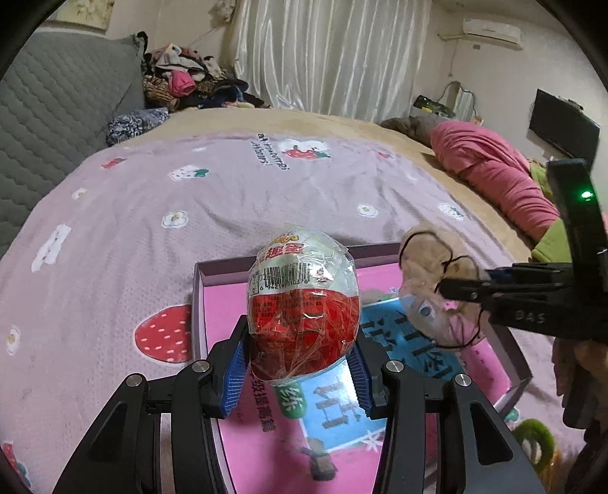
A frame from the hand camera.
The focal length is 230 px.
| camera-nearest of the surface at (256, 299) and the surface at (169, 220) | the surface at (256, 299) |
| farther object (the surface at (105, 201) | the surface at (372, 130)) | the surface at (372, 130) |
| shallower of the surface at (483, 354) and the surface at (139, 369) | the surface at (139, 369) |
| camera range to the surface at (244, 323) | 103 mm |
| measured distance the surface at (244, 323) to the surface at (483, 354) | 258 mm |
